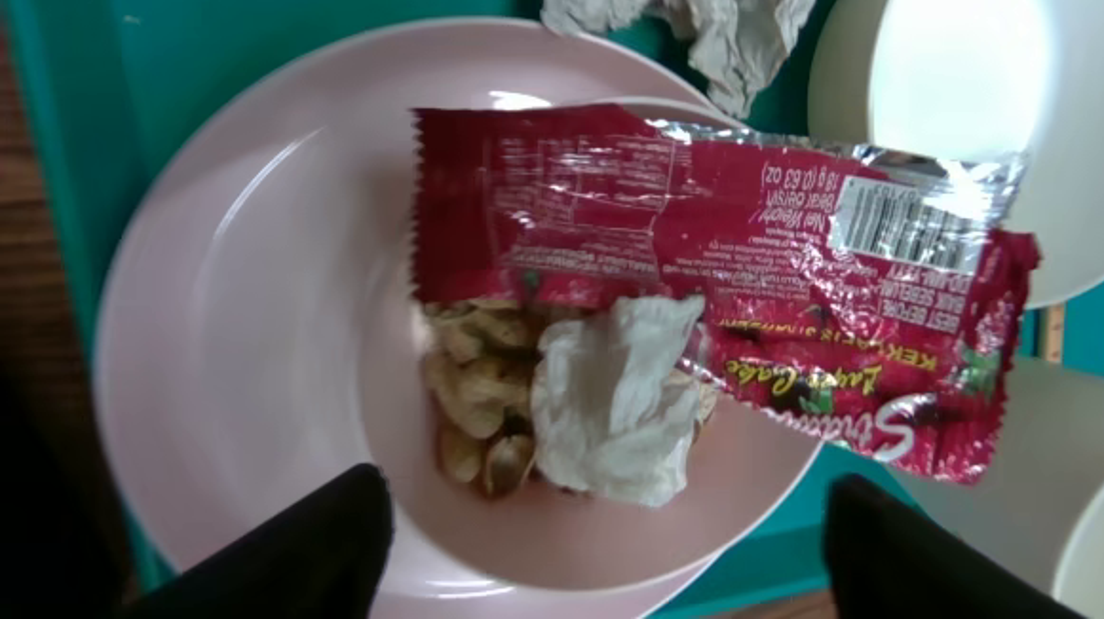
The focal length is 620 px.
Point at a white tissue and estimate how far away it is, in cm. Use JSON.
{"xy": [614, 416], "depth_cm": 12.4}
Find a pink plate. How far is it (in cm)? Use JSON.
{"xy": [259, 392], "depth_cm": 15.9}
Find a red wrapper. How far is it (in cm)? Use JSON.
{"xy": [590, 207], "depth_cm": 11.6}
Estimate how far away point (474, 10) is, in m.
0.160
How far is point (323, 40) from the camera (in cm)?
15.2
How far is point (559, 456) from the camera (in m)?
0.142
